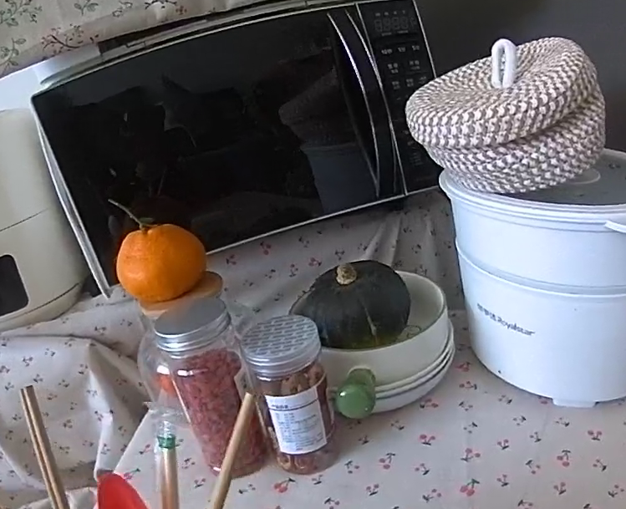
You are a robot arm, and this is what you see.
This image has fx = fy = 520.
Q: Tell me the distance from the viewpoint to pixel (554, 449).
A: 36.6 centimeters.
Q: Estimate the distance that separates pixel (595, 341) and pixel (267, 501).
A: 29.6 centimeters.
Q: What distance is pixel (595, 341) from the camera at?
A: 36.7 centimeters.
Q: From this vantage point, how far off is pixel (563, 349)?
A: 38.1 centimeters.
